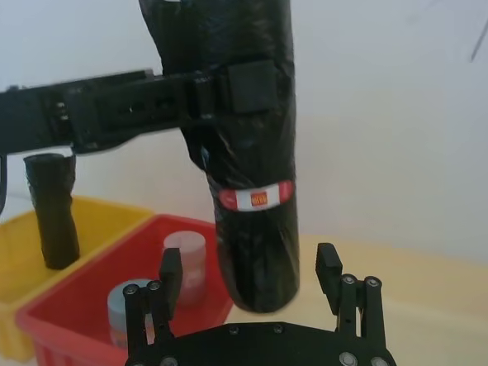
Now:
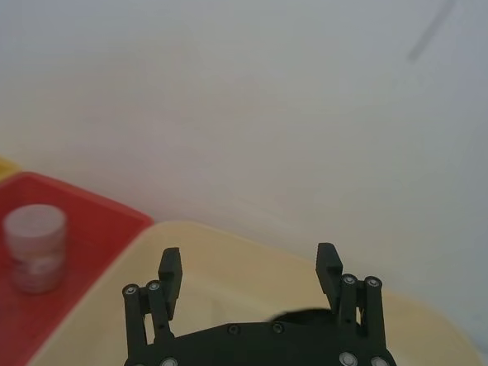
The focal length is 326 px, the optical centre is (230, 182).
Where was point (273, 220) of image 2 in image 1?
[384, 222]
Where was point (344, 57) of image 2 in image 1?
[424, 75]
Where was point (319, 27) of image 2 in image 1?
[400, 57]
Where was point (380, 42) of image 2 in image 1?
[453, 57]
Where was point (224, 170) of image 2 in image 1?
[333, 185]
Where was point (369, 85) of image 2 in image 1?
[450, 91]
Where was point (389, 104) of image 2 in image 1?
[472, 102]
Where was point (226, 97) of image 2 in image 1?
[329, 125]
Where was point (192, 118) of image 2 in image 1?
[302, 147]
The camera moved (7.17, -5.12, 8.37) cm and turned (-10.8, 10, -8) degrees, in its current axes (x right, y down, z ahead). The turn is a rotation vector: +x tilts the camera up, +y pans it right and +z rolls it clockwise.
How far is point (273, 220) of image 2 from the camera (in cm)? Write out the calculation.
Match in image 1: (384, 222)
Lens distortion: small
With the camera's turn undone = (384, 222) rotated by (10.8, -10, 8) degrees = (316, 176)
Parallax in y = 176 - 220 = -44 px
Pixels from centre = 176 - 182 = -6 px
Depth = (focal length * move down - pixels from centre * move ahead) / parallax = (326 * (-5.12) - (-6) * 8.37) / (-44) = (-1669.12 - (-50.22)) / (-44) = -1618.9 / (-44) = 36.8 cm
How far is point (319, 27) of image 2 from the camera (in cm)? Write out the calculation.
Match in image 1: (400, 57)
Lens distortion: small
With the camera's turn undone = (400, 57) rotated by (10.8, -10, 8) degrees = (364, 16)
Parallax in x = 364 - 319 = 45 px
Pixels from centre = 364 - 230 = 134 px
Depth = (focal length * move right - pixels from centre * move ahead) / parallax = (326 * 7.17 - 134 * 8.37) / 45 = (2337.42 - 1121.58) / 45 = 1215.84 / 45 = 27.0 cm
